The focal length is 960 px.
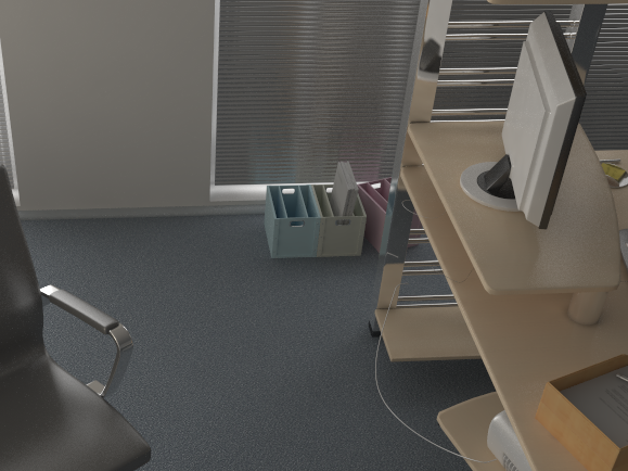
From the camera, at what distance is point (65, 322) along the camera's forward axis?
11.4ft

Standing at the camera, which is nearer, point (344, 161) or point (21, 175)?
point (21, 175)

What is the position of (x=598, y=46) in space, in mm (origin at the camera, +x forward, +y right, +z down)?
(4089, 1150, -766)

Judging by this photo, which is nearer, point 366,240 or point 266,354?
point 266,354

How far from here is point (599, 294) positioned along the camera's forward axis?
249cm

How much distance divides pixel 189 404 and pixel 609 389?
1453 mm

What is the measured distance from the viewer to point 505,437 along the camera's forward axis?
2.65 metres

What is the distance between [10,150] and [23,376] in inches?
66.2

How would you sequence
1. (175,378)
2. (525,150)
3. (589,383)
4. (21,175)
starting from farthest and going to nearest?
(21,175) > (175,378) > (525,150) > (589,383)

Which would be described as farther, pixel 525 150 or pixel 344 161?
pixel 344 161

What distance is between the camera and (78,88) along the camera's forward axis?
371cm

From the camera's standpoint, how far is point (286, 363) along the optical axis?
340 cm

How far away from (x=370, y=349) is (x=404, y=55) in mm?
1232

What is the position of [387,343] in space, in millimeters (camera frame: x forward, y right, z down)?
(3329, 252, 372)

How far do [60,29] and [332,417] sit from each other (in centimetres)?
174

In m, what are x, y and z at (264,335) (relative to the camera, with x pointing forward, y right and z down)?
(3.51, -0.18, 0.37)

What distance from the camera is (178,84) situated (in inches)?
149

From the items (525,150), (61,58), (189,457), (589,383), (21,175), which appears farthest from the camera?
(21,175)

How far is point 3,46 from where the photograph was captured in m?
3.56

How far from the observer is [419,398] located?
10.9 feet

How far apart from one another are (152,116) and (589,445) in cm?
232

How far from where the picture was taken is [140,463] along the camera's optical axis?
2321 millimetres

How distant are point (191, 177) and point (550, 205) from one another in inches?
74.8
